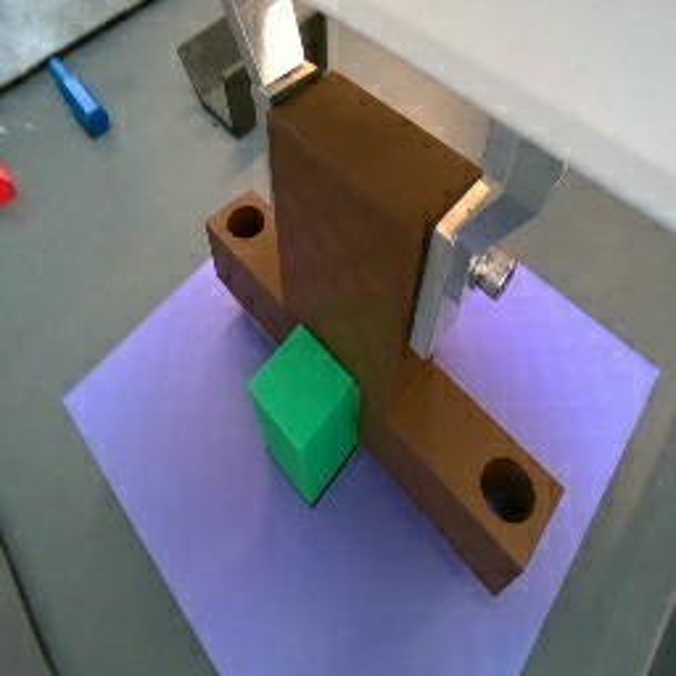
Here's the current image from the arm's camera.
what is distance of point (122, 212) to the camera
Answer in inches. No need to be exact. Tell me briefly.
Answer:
Maybe 14 in.
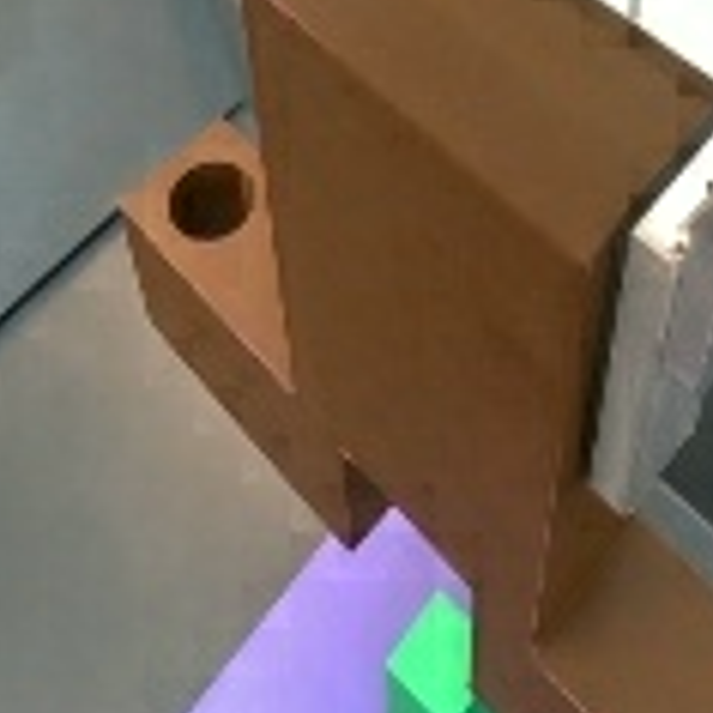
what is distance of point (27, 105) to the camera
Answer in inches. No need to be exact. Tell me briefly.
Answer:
Maybe 22 in.
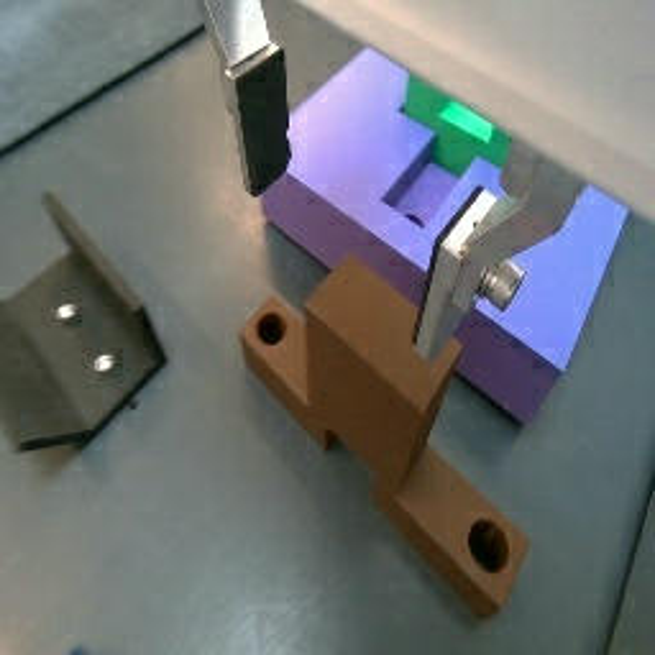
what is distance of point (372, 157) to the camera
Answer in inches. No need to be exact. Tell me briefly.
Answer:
Maybe 11 in.
